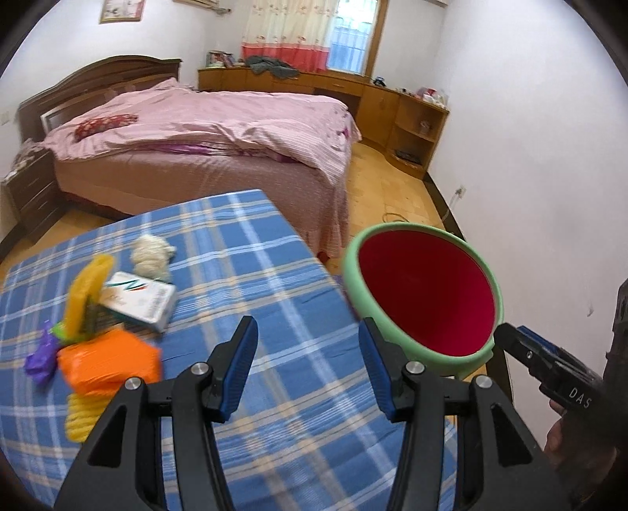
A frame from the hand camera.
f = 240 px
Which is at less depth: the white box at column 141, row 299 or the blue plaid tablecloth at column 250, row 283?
white box

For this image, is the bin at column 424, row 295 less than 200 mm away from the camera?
no

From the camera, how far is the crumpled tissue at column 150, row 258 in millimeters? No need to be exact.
225

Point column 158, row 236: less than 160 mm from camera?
no

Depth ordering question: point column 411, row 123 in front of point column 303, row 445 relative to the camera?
no

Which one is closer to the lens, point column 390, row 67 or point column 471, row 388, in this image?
point column 471, row 388

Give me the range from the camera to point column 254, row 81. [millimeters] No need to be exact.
2439

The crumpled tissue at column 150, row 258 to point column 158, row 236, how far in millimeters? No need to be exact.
89

